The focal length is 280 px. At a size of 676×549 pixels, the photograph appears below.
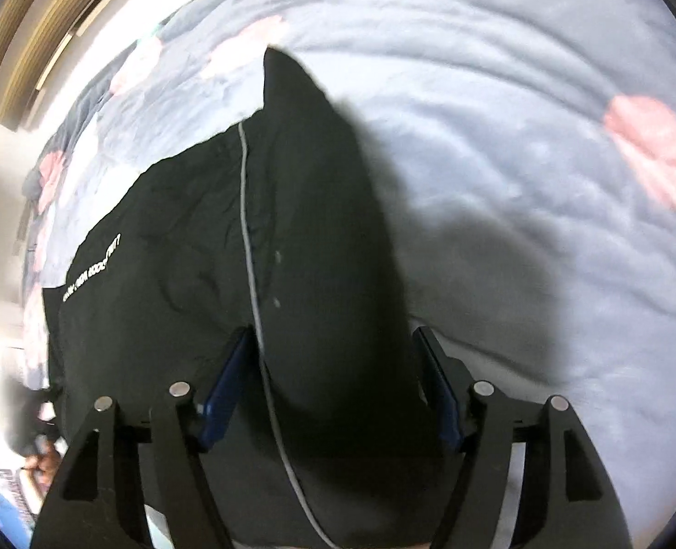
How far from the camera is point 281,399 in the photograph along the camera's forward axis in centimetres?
9.9

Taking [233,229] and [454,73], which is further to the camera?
[454,73]

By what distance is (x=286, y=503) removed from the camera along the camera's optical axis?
0.088m

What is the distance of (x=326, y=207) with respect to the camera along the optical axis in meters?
0.114

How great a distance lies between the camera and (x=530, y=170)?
14.4cm

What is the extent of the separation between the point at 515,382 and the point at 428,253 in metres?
0.095

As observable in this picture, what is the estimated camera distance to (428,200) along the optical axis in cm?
16.6

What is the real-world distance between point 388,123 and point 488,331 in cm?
15.5

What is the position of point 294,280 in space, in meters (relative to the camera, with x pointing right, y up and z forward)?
(-0.017, -0.003, 0.109)

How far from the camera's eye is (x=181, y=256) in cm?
14.3

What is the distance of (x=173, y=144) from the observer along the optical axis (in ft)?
0.958

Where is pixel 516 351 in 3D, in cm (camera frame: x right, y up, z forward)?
(10.4, -4.5, 13.5)

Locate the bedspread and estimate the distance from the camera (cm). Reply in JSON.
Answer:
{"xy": [517, 154], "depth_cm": 14.8}

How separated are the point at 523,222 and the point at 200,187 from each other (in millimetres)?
203

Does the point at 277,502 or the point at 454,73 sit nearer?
the point at 277,502

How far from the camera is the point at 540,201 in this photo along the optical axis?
14.1 centimetres

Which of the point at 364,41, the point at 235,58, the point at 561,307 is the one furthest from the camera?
the point at 235,58

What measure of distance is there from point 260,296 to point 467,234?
4.84 inches
